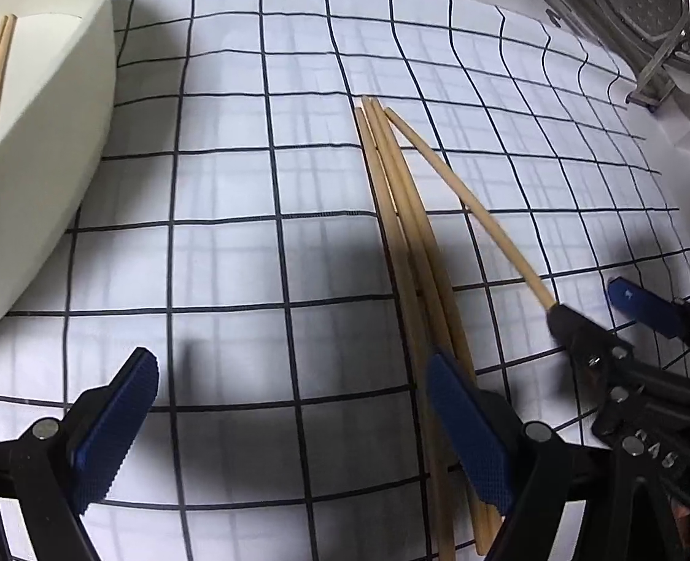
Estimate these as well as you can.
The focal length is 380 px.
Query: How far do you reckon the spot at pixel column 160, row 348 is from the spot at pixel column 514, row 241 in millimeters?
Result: approx. 175 mm
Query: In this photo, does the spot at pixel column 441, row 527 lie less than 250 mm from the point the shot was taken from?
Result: yes
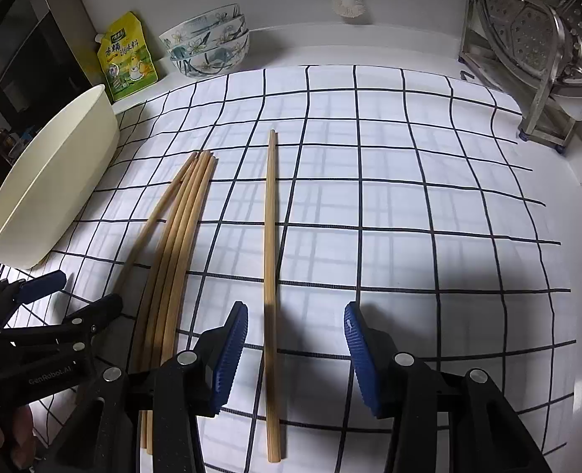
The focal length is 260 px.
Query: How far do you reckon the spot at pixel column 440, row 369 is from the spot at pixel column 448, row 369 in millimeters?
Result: approx. 5 mm
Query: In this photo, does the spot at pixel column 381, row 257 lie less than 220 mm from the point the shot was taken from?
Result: yes
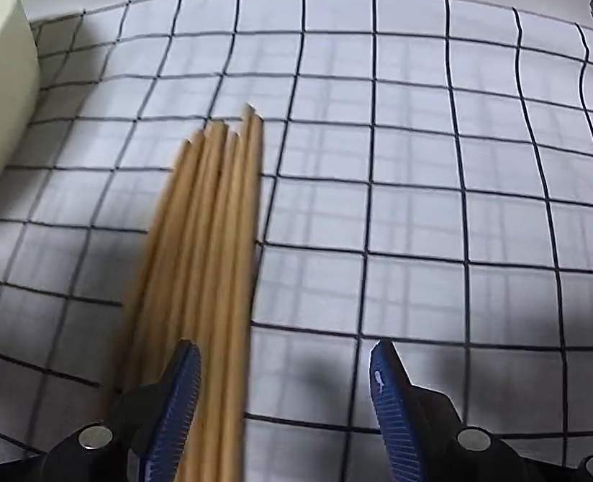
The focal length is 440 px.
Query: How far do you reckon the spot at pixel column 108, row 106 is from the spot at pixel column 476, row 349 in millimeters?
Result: approx. 254 mm
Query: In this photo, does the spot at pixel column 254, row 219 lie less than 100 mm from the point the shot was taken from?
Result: no
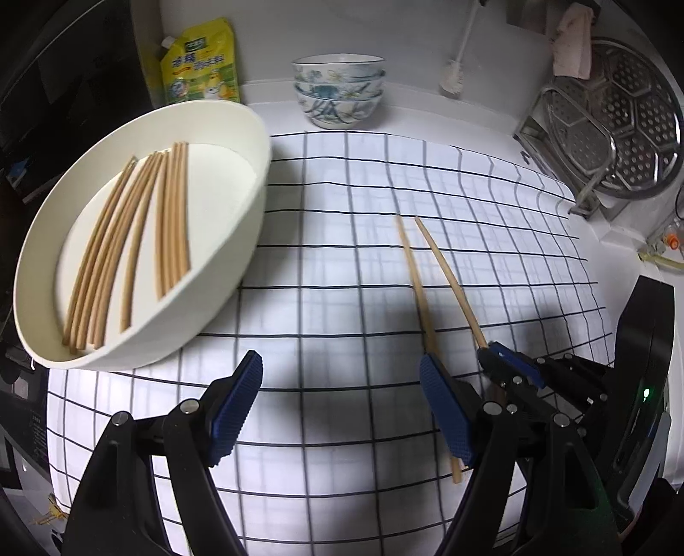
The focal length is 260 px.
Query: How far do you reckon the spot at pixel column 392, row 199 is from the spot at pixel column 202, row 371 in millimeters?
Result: approx. 233 mm
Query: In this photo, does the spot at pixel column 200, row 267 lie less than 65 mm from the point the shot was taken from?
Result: no
